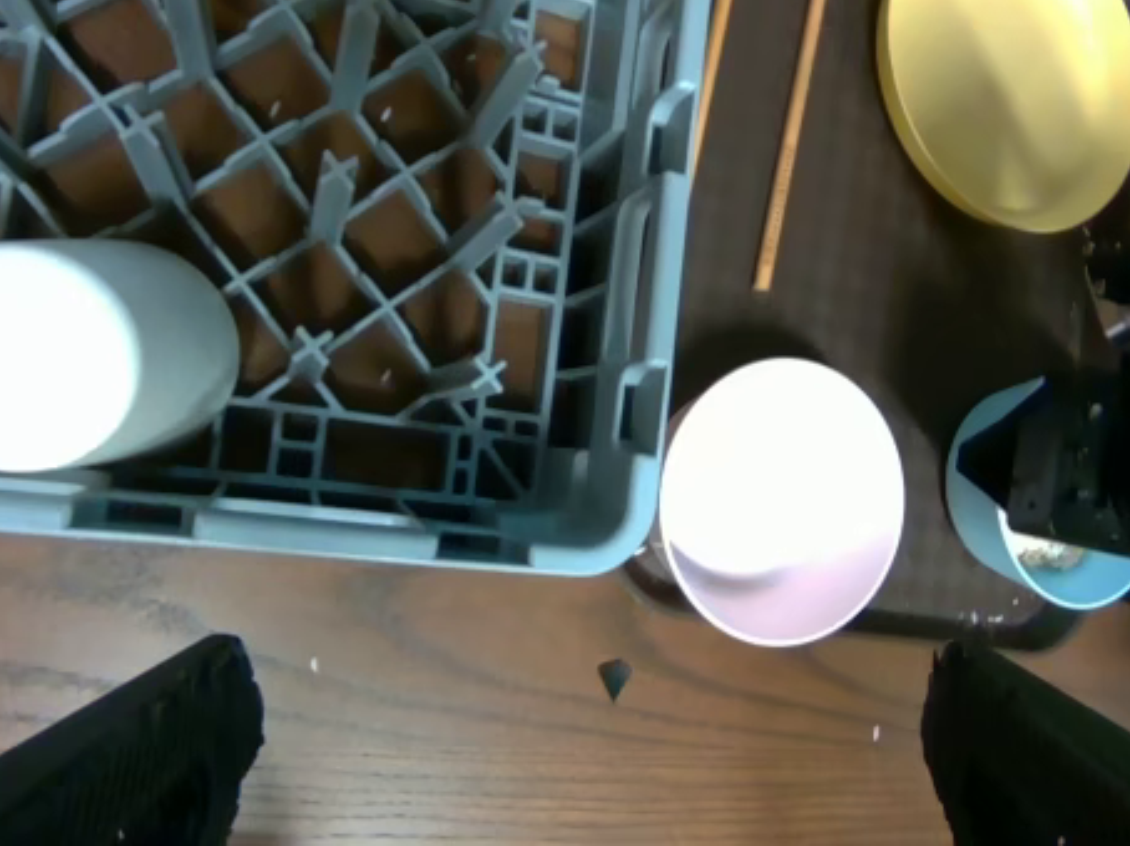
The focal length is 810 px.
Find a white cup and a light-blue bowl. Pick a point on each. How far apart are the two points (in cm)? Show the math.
White cup: at (58, 337), depth ≈ 19.8 cm
Light-blue bowl: at (1086, 585), depth ≈ 39.6 cm
Difference across the image ≈ 39.3 cm
Depth difference = 39.6 − 19.8 = 19.8 cm
Distance = √(difference across the image² + depth difference²) = √(39.3² + 19.8²) = 44.0 cm
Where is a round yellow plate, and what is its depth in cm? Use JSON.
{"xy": [1009, 46], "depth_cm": 44.9}
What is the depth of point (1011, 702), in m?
0.078
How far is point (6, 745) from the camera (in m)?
0.280
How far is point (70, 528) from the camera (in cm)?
20.3
